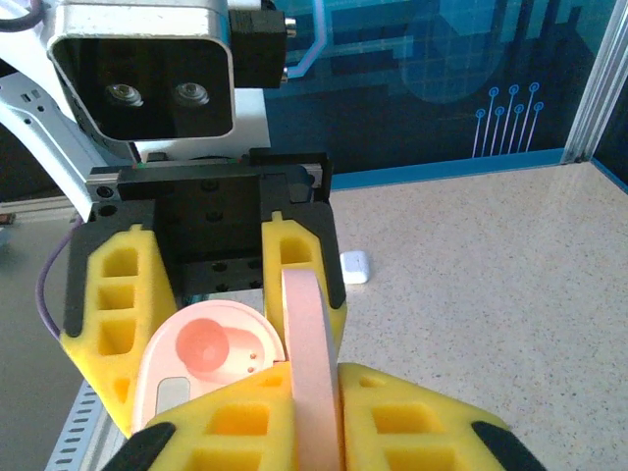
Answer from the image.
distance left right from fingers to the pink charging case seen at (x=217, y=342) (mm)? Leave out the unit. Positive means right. -29
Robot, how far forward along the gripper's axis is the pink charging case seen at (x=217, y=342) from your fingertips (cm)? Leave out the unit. 1.5
